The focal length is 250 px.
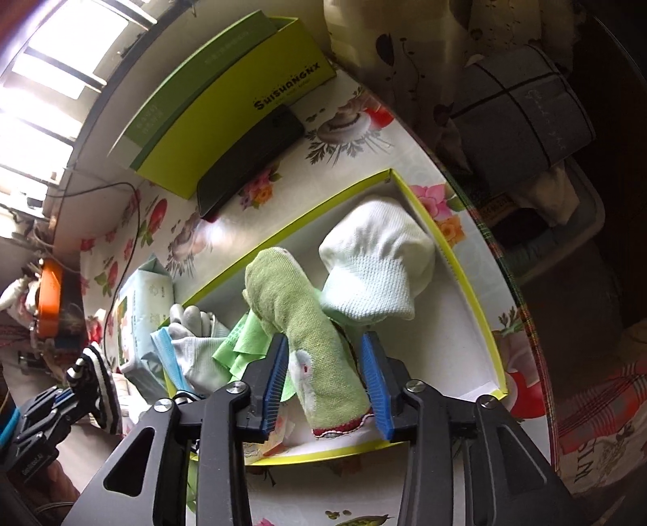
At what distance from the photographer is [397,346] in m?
0.153

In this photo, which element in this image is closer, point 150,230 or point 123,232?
point 150,230

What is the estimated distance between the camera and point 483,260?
0.135m

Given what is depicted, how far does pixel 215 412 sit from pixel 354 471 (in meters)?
0.148

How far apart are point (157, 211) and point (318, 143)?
32.9 centimetres

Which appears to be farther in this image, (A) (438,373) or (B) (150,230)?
(B) (150,230)

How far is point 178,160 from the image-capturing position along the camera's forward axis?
0.842 feet

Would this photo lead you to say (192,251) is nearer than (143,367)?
No

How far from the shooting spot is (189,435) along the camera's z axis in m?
0.063

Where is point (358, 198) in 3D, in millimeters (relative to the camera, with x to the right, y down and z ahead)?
(24, -52, 162)

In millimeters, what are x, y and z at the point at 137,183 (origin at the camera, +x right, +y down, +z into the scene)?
(-423, -209, 421)

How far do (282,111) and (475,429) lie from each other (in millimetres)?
327

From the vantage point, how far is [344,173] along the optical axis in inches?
7.98

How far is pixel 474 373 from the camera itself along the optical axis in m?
0.127

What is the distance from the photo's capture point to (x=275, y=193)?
23.4 cm

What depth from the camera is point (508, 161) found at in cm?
30.0

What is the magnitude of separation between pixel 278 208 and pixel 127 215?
0.508m

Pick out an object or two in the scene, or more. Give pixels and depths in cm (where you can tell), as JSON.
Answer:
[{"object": "green sock", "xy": [307, 320], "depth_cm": 12.7}, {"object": "striped sock", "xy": [95, 376]}, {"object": "white sock", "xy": [376, 259], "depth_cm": 13.4}, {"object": "box", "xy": [477, 308], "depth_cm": 11.1}]
